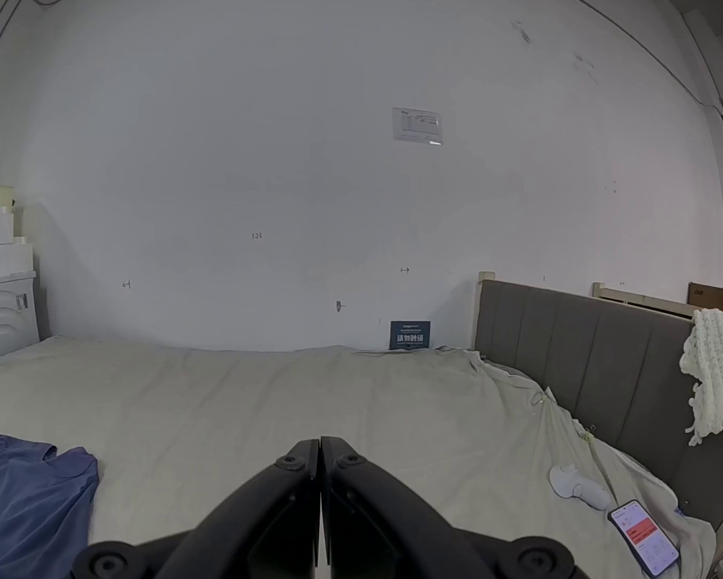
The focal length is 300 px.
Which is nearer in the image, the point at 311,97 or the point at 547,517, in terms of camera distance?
the point at 547,517

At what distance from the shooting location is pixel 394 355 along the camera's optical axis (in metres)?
1.129

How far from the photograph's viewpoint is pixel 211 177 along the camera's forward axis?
1.101 meters

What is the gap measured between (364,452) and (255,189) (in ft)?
3.425

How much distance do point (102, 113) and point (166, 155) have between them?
552mm

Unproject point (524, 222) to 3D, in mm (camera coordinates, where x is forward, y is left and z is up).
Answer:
(1293, -777, 322)

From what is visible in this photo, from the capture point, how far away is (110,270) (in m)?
1.069

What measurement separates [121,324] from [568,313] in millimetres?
1716

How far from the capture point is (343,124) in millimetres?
1150

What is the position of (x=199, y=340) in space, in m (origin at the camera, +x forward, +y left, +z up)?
(1.155, 0.696, -0.214)

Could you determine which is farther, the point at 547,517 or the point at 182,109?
the point at 182,109

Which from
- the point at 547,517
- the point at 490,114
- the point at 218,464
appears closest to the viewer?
the point at 547,517

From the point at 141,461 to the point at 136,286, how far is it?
996mm

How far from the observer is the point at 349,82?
1130 mm

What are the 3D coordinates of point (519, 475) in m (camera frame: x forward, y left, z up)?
(0.424, -0.293, -0.320)

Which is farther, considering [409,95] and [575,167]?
[575,167]

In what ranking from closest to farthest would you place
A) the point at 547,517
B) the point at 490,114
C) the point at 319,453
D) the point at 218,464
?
the point at 319,453, the point at 547,517, the point at 218,464, the point at 490,114

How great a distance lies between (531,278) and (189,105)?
177.1 centimetres

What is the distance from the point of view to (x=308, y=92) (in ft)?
3.656

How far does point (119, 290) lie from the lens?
108.5cm

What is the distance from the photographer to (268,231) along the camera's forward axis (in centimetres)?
115.7

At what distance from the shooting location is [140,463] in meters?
0.378

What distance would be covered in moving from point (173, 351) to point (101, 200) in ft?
2.766
